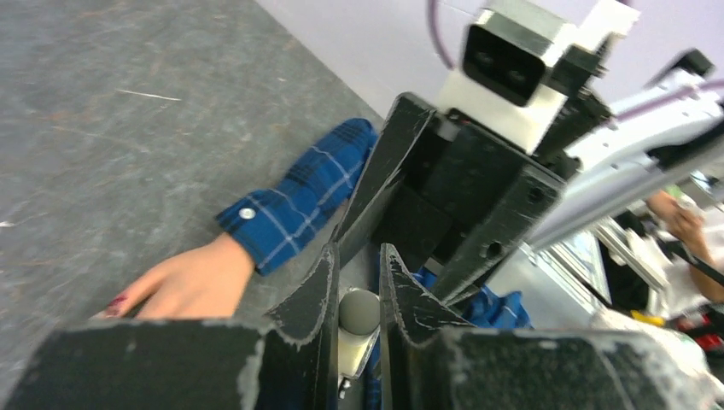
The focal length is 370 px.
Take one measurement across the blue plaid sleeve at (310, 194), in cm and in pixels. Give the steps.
Physical size ≈ 8.1 cm
Opposite edges: (291, 168), (328, 218)
Size in the image = √((328 - 291)² + (218 - 168)²) = 62 px
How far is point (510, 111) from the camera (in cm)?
19.5
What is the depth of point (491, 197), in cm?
19.8
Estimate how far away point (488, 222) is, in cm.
18.6
